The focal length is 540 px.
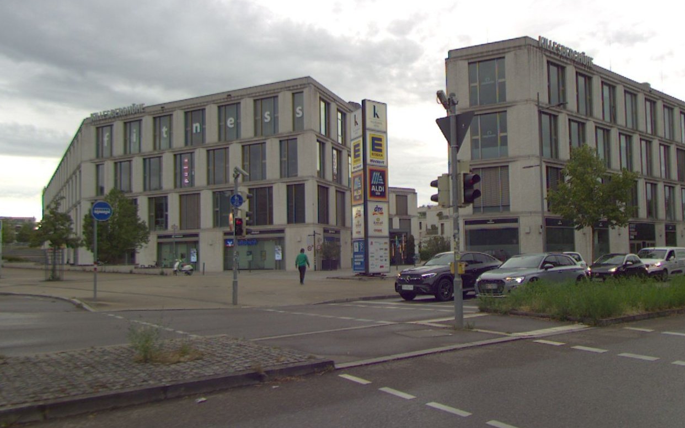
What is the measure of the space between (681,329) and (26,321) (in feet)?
39.8

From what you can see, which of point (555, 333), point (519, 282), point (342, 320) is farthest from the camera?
point (519, 282)

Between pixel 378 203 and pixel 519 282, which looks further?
pixel 378 203

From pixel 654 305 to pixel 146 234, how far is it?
4002cm

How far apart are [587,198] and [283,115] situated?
27.4m

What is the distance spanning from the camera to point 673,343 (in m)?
7.62

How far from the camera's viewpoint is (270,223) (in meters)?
48.9

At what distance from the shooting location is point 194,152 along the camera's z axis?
176 feet

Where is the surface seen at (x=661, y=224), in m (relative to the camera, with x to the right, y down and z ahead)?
(31.29, 0.96, 52.24)

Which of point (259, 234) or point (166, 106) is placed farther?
point (259, 234)

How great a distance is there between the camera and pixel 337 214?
53979 mm

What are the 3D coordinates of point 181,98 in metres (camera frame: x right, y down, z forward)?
(-15.98, -11.01, 54.85)

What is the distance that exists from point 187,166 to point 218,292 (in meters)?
38.3

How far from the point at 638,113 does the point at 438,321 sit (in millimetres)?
49762

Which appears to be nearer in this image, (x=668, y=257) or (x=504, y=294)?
(x=504, y=294)

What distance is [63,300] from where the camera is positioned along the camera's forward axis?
16182 mm

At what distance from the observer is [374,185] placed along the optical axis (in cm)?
3062

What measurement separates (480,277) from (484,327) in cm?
700

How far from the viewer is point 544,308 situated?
445 inches

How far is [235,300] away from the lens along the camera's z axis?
16704mm

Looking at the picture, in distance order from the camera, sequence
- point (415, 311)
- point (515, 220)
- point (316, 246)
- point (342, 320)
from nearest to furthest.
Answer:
point (342, 320)
point (415, 311)
point (515, 220)
point (316, 246)

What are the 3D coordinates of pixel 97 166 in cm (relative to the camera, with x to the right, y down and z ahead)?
(-2682, -502, 6066)

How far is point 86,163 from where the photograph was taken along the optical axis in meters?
60.4
